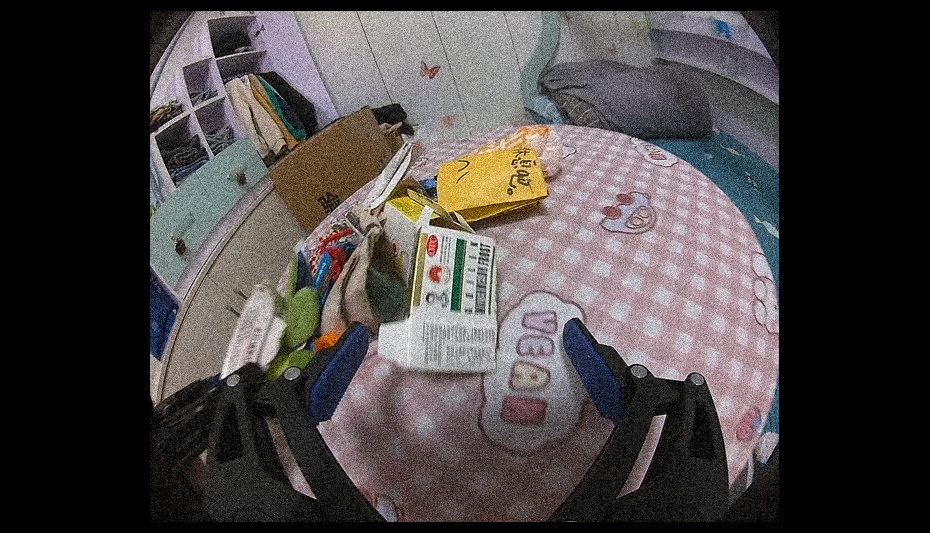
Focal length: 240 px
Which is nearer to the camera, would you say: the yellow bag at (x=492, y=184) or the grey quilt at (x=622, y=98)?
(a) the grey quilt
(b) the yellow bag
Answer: b
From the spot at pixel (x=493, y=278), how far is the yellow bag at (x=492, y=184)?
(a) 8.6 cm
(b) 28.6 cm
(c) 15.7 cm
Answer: a
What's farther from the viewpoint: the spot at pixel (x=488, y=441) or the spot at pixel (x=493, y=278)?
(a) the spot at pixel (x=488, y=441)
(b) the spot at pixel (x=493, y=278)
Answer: b
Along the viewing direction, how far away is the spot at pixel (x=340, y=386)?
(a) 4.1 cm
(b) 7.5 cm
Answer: b
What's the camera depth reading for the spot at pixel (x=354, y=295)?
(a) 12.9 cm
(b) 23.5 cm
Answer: a
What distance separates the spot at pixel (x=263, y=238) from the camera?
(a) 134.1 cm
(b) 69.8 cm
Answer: b
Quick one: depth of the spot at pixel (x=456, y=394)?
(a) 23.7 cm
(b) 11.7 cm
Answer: b
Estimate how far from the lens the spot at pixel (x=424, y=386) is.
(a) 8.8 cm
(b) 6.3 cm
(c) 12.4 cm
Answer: c
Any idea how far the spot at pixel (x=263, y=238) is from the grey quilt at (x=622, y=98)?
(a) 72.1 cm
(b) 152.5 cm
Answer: b
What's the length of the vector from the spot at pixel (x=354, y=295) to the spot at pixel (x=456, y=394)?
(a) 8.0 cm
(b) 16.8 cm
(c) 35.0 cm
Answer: a
